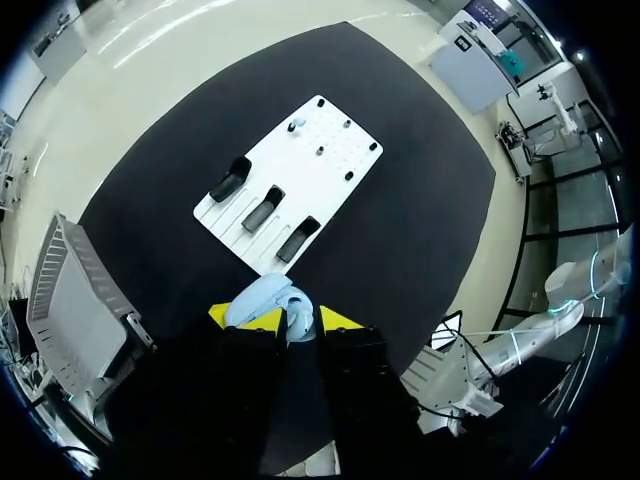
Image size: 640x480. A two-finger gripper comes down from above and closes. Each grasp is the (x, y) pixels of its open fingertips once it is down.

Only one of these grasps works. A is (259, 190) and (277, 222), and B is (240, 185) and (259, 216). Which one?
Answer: A

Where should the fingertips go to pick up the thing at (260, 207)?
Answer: [[251, 202], [275, 222]]

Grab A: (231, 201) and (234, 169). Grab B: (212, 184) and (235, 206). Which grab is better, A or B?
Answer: B

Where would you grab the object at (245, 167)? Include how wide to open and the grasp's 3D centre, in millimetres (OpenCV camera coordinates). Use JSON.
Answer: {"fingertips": [[220, 176], [245, 194]], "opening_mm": 47, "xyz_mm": [-105, -68, 278]}

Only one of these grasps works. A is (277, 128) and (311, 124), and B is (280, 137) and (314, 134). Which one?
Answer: A

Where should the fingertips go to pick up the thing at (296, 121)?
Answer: [[281, 123], [308, 130]]

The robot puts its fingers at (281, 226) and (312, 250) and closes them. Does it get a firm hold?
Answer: Yes

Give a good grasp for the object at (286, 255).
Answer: [[283, 230], [306, 250]]

